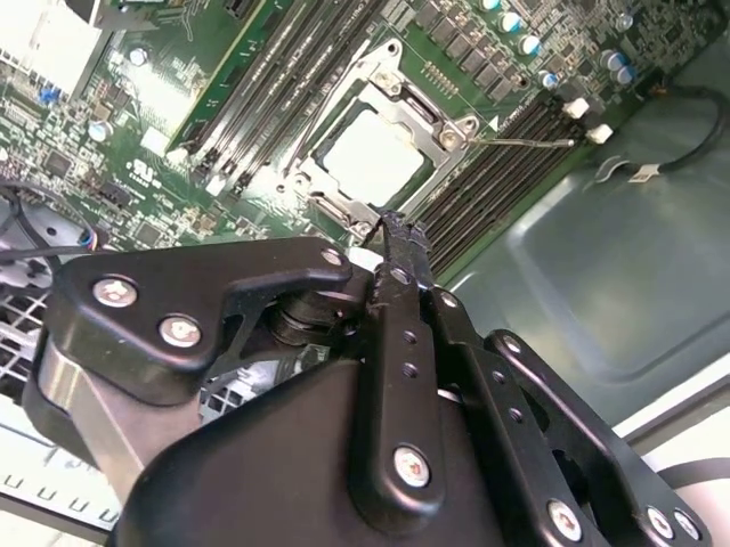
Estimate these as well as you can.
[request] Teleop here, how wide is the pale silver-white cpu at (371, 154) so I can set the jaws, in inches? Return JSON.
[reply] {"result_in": 1.8}
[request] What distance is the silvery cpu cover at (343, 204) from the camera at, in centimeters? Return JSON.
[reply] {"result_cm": 25.4}
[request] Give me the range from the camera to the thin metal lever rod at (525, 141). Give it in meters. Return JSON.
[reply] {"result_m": 0.240}
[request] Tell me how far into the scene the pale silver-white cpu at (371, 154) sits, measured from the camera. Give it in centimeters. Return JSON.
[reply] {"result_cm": 23.9}
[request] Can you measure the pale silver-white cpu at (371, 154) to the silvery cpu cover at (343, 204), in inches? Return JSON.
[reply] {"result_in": 1.3}
